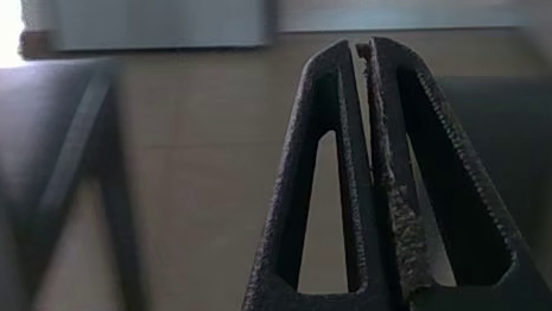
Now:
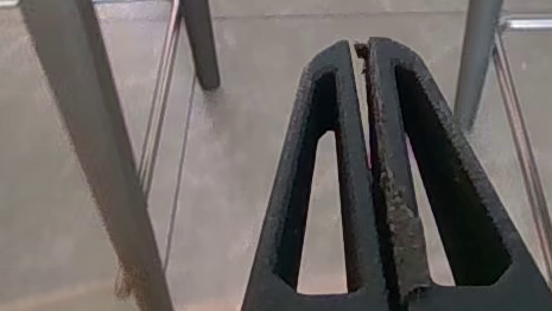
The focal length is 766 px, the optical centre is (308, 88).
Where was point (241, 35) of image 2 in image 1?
out of view
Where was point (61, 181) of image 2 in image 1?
out of view
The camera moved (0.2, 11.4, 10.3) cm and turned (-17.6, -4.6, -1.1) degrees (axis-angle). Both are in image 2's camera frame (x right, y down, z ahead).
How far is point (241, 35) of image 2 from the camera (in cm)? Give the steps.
Same point in image 1: out of view, so can't triangulate
Estimated depth: about 123.7 cm
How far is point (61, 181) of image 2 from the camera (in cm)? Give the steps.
Same point in image 1: out of view, so can't triangulate
Estimated depth: about 102.5 cm
